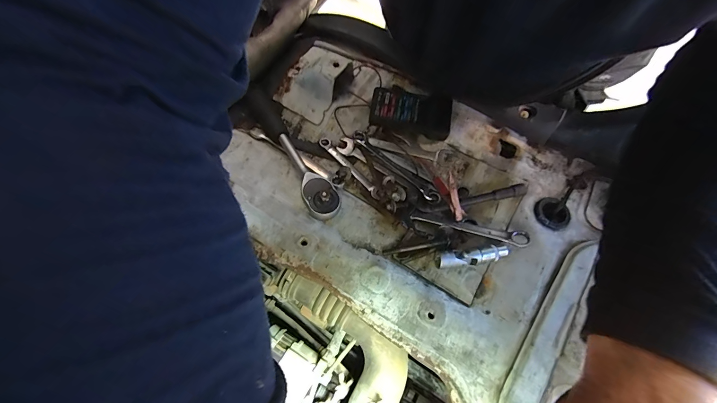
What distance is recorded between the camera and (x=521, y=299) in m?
0.40

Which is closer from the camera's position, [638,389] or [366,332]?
[638,389]

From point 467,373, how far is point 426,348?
0.164 ft

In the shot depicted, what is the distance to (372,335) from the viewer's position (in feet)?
1.58

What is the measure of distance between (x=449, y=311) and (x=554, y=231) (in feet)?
0.60

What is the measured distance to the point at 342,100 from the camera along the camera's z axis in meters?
0.50

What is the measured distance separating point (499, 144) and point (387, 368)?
0.37 m

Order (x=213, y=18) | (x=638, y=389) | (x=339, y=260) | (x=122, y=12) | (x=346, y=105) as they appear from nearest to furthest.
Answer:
(x=122, y=12) < (x=213, y=18) < (x=638, y=389) < (x=339, y=260) < (x=346, y=105)

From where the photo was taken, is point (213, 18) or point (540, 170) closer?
point (213, 18)

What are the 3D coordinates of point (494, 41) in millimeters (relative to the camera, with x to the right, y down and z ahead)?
(105, -124, 256)

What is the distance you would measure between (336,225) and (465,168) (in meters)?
0.21

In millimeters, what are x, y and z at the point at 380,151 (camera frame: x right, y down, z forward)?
(32, -74, 488)

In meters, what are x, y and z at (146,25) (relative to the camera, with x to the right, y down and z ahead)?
(-0.072, -0.060, 0.112)

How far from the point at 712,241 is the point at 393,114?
358mm

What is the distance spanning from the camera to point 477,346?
1.238ft

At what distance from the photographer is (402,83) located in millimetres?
533

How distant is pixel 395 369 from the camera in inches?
18.69

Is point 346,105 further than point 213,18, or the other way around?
point 346,105

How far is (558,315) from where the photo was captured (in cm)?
38.3

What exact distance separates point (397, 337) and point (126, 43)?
35.7 centimetres

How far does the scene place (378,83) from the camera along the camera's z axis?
527 millimetres

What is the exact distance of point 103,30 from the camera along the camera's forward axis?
0.10m

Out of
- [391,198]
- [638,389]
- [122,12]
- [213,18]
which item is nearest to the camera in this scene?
[122,12]
